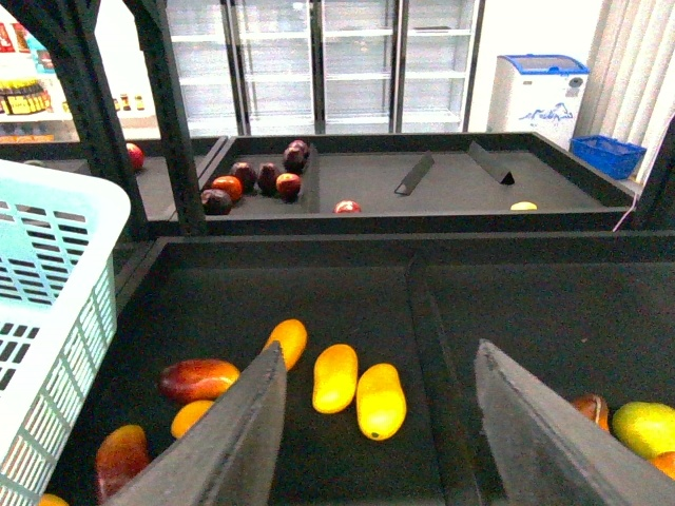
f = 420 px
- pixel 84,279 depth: 289 millimeters.
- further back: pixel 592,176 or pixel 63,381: Pixel 592,176.
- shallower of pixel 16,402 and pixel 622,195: Pixel 16,402.
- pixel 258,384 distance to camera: 83 millimeters.
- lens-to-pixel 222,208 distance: 1108 millimeters.
